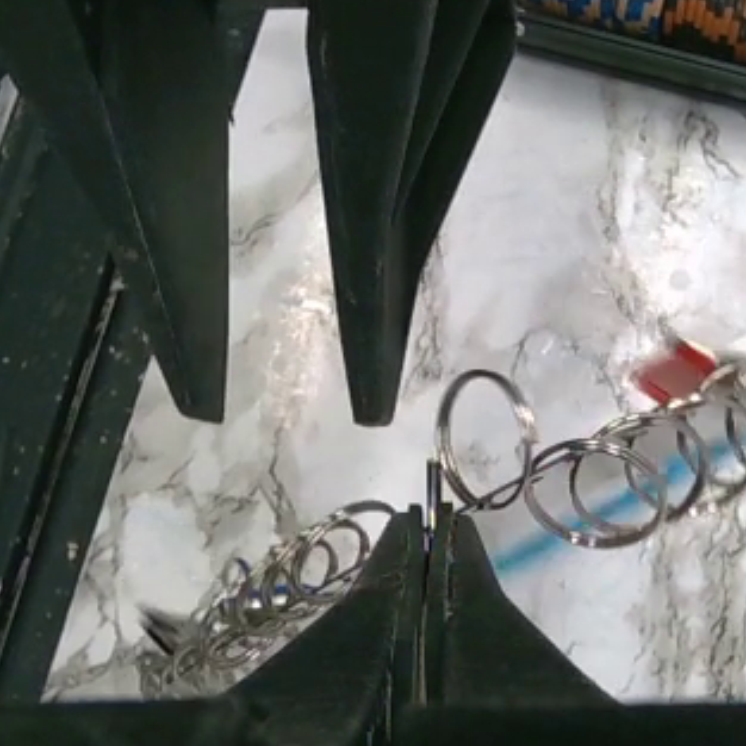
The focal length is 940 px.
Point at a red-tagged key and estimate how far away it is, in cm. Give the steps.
Location: (670, 377)
Edge pixels: (650, 396), (699, 348)
Span in pixels = sqrt((699 - 650)^2 + (396 - 348)^2) = 69 px
Physical span: about 2.9 cm
Distance = focal length * physical span / span in pixels = 940 * 2.9 / 69 = 39.5 cm
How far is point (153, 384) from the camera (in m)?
0.384
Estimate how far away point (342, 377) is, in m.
0.384
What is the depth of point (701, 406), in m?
0.380
